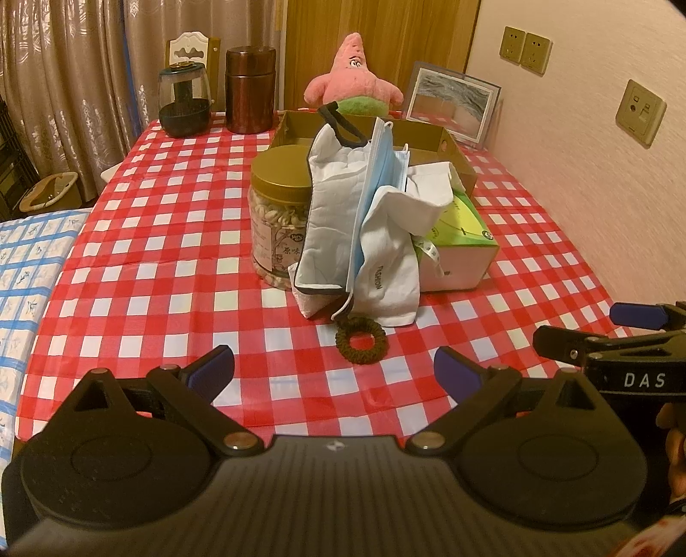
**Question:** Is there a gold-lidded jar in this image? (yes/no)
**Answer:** yes

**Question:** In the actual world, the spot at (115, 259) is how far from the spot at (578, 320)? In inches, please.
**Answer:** 25.9

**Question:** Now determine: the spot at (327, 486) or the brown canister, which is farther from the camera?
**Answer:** brown canister

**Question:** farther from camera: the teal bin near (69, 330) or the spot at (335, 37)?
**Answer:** not in this picture

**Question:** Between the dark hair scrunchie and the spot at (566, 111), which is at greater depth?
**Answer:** spot at (566, 111)

